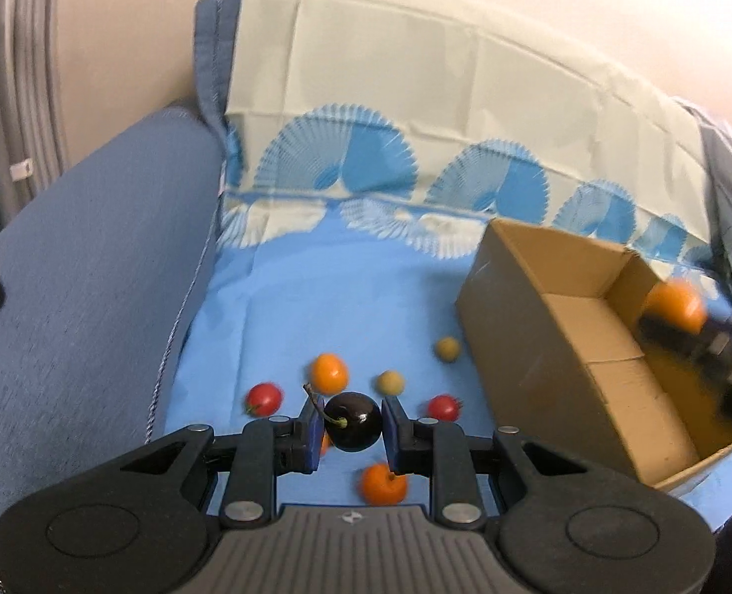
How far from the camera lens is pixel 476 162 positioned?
0.63 m

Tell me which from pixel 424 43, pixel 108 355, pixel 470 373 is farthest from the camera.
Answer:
pixel 424 43

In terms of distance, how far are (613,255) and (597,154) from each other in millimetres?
333

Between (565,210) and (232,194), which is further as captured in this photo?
(565,210)

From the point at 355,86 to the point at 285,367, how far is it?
45.0 cm

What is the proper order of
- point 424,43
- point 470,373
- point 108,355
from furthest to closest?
point 424,43
point 470,373
point 108,355

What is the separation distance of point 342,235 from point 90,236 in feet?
1.28

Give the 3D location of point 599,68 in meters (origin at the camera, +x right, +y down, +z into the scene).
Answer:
(0.497, -0.491, 0.556)

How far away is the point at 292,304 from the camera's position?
442 mm

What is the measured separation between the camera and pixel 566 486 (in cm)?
6.1

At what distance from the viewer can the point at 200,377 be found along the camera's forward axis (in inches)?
13.56

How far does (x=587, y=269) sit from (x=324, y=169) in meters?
0.45

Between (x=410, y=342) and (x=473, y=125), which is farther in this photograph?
(x=473, y=125)

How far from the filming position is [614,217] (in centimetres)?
72.9

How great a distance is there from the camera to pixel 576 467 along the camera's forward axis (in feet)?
0.23

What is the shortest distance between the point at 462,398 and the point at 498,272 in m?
0.14

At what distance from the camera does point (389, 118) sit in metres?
0.57

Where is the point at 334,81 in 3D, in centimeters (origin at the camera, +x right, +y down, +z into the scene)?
(-4.8, -34.7, 52.4)

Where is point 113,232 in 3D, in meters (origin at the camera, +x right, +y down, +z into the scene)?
(-0.211, -0.057, 0.257)

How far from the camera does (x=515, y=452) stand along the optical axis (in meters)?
0.08

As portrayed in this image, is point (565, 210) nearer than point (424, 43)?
No

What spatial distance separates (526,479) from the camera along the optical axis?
2.62 inches

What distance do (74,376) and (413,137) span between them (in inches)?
23.22
